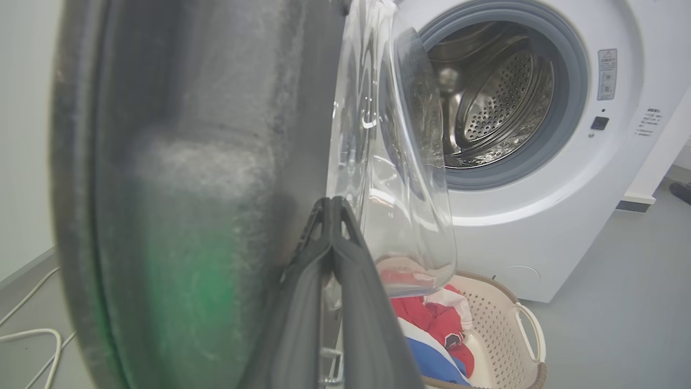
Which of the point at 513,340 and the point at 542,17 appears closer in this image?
the point at 542,17

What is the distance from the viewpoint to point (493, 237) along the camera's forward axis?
583mm

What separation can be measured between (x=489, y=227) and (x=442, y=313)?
8.34 inches

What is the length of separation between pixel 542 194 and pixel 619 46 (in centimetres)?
27.7

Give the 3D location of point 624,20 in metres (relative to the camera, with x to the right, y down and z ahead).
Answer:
(0.421, -0.248, 0.360)

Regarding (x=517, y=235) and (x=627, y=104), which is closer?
(x=627, y=104)

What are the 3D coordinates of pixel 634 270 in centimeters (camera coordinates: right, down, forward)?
(91.8, 26.4, 77.4)

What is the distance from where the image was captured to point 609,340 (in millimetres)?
593

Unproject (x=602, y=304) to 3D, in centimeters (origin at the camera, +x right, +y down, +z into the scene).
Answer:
(70.8, 32.0, 67.8)

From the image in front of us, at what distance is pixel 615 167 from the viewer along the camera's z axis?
1.489 ft

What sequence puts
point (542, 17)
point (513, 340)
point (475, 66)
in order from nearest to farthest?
point (542, 17)
point (513, 340)
point (475, 66)

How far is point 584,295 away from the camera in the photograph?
2.301 ft

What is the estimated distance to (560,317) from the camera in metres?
0.646

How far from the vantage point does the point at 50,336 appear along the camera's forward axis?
569 millimetres

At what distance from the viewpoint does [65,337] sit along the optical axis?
0.570 m

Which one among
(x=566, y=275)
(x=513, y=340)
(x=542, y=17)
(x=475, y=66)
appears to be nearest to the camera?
(x=542, y=17)

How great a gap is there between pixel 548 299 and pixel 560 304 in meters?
0.070

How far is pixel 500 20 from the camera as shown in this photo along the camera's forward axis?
0.406 m

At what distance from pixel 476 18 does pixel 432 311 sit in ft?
1.832

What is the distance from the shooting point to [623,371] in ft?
1.739

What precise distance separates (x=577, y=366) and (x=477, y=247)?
0.333 metres

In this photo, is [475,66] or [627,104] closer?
[627,104]

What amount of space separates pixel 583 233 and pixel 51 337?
1204 millimetres
